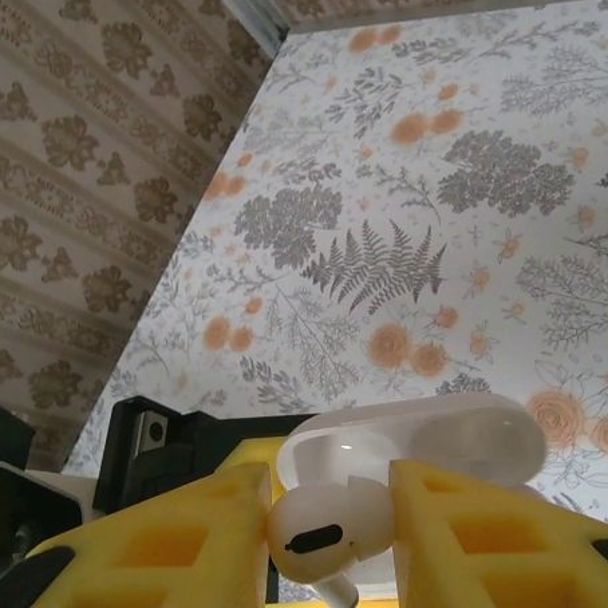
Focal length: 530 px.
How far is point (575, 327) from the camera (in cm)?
38.6
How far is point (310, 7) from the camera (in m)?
0.749
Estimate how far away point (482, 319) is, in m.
0.427
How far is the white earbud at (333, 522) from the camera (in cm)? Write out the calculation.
Physical size ≈ 1.9 cm
Edges: (298, 581), (360, 478)
Size in the image = √((360 - 298)² + (581 - 478)²) = 120 px
Depth = focal length × physical size / size in the image = 530 × 1.9 / 120 = 8.4 cm
